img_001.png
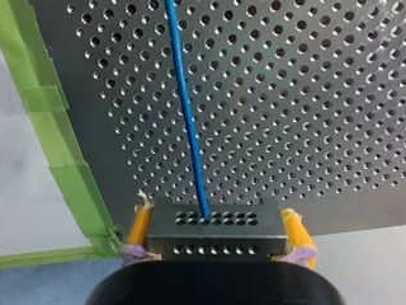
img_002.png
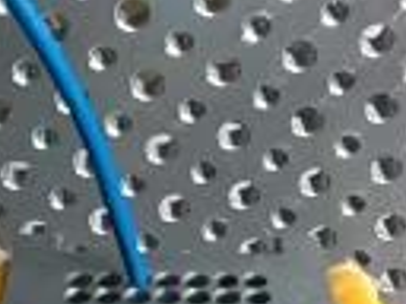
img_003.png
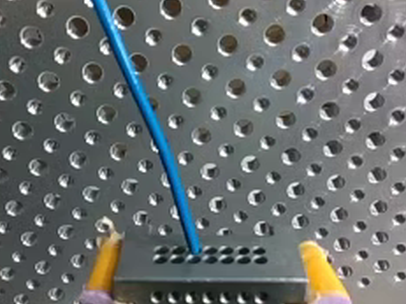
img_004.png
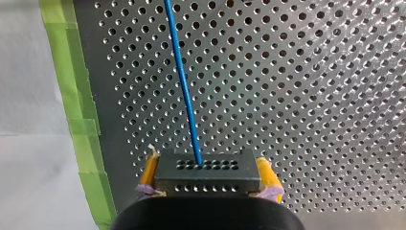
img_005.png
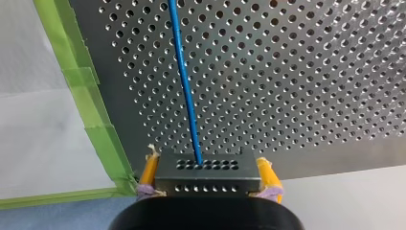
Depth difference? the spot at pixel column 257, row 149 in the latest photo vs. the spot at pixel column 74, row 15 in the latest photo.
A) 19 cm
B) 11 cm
B)
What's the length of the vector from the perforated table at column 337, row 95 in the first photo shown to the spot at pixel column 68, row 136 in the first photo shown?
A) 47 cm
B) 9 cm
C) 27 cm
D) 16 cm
C)
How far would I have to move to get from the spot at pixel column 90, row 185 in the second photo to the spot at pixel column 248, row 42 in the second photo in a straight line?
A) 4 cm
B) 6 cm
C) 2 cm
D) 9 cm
B)
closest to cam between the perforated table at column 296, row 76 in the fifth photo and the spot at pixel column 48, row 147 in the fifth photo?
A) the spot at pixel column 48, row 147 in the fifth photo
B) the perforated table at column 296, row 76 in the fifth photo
B)
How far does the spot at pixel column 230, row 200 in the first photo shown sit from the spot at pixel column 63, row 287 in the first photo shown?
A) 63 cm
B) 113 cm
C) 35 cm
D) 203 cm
C)
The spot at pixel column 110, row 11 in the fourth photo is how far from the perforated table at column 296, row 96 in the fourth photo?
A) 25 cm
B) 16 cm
A)
